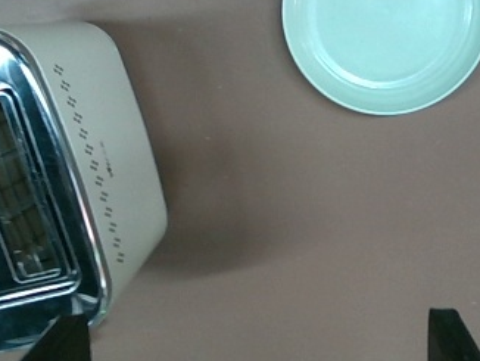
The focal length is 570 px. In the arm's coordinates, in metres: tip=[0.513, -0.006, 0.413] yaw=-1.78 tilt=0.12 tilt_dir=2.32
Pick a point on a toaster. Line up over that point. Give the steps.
Toaster: at (8, 153)
Spot straight below the gripper: (317, 92)
Error right in the picture ~ -0.234 m
Error up in the picture ~ -0.021 m
Picture right, in the arm's axes = (cos(yaw), sin(yaw)) = (cos(-1.78), sin(-1.78)) = (-0.208, -0.978)
Picture up, in the arm's axes = (-sin(yaw), cos(yaw)) = (0.978, -0.208)
Move = error right * picture right + error up * picture up = -0.234 * (-0.208, -0.978) + (-0.021) * (0.978, -0.208) = (0.028, 0.233) m
Goal = tip + move = (0.513, -0.006) + (0.028, 0.233) = (0.541, 0.227) m
Length of the move = sqrt(0.028**2 + 0.233**2) = 0.235 m
Lined up already (within 0.02 m)? 0.235 >= 0.02, so no
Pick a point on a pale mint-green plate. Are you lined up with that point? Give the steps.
Pale mint-green plate: at (387, 2)
Spot straight below the gripper: (317, 92)
Error right in the picture ~ 0.070 m
Error up in the picture ~ 0.088 m
Picture right, in the arm's axes = (cos(yaw), sin(yaw)) = (cos(-1.78), sin(-1.78)) = (-0.208, -0.978)
Picture up, in the arm's axes = (-sin(yaw), cos(yaw)) = (0.978, -0.208)
Move = error right * picture right + error up * picture up = 0.070 * (-0.208, -0.978) + 0.088 * (0.978, -0.208) = (0.072, -0.087) m
Goal = tip + move = (0.513, -0.006) + (0.072, -0.087) = (0.585, -0.093) m
Length of the move = sqrt(0.072**2 + (-0.087)**2) = 0.113 m
Lined up (within 0.02 m)? 0.113 >= 0.02, so no
